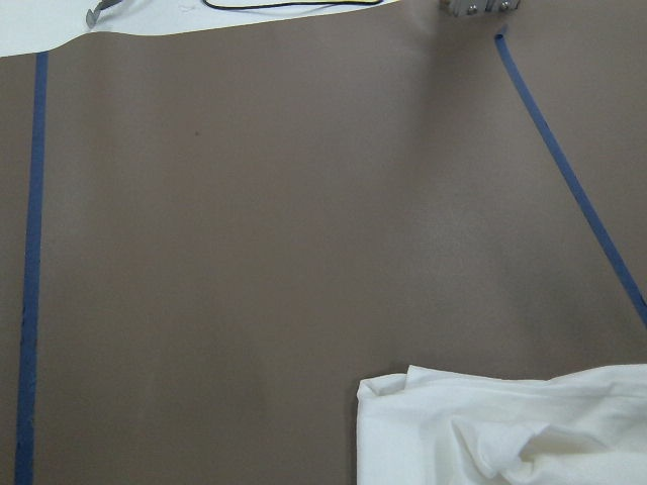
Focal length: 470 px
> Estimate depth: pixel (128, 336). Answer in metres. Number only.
0.298
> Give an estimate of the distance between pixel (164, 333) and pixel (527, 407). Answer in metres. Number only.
0.229
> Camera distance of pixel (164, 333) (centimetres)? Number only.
30.0
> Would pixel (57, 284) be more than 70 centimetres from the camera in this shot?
no
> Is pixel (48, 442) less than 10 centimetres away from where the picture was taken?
no
